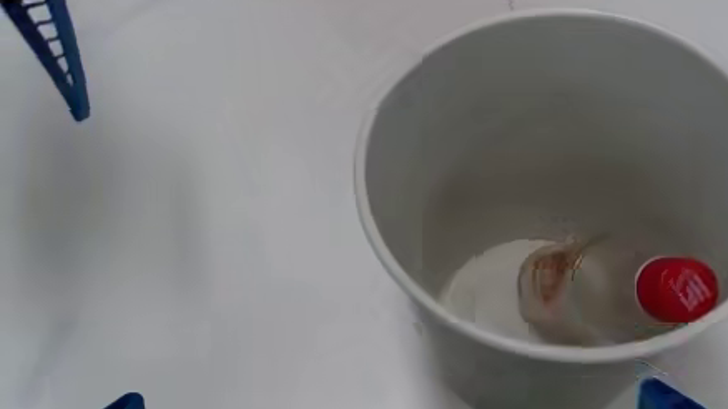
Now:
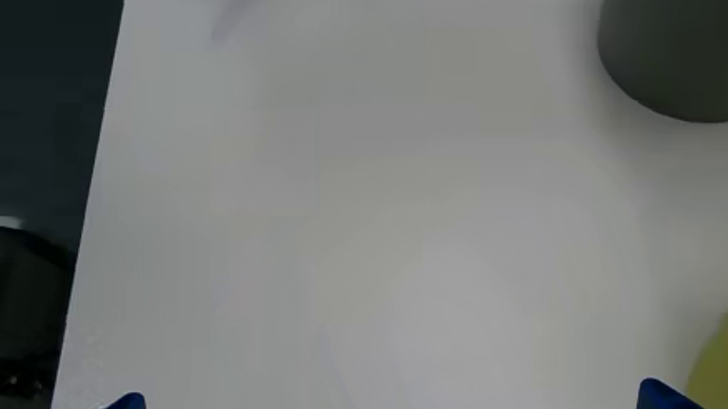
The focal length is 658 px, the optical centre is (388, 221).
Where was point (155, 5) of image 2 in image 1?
out of view
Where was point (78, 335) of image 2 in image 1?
out of view
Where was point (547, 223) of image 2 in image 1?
out of view
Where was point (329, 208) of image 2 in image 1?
out of view
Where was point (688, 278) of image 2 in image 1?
out of view
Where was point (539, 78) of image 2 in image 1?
[374, 399]
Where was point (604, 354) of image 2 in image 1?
out of view
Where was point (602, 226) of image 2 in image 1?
out of view
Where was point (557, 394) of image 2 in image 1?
out of view
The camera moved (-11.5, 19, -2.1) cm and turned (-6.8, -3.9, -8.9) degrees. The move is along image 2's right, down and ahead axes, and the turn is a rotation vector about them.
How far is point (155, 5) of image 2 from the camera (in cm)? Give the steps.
Match in image 1: out of view, so can't triangulate
Depth ≈ 59.4 cm
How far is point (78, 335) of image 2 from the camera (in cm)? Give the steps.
Match in image 1: out of view, so can't triangulate
Depth ≈ 46.2 cm
